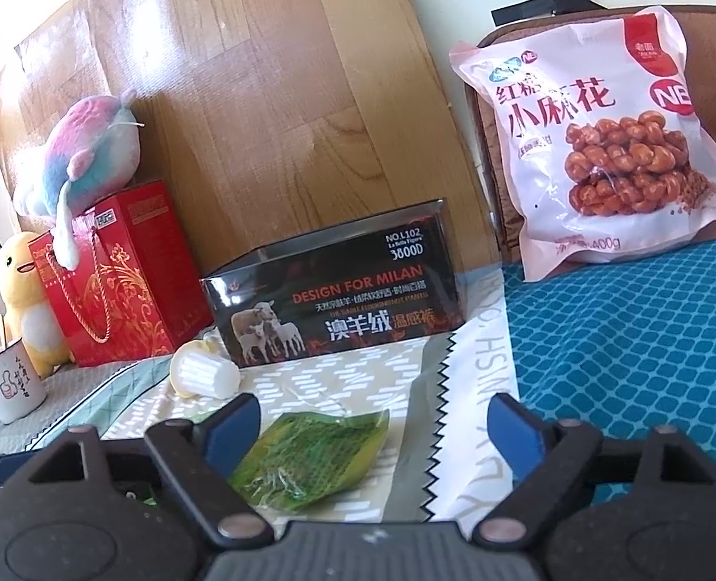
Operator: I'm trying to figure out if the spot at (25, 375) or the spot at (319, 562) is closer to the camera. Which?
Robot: The spot at (319, 562).
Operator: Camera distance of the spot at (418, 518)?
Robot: 15.8 centimeters.
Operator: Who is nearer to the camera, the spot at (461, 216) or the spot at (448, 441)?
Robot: The spot at (448, 441).
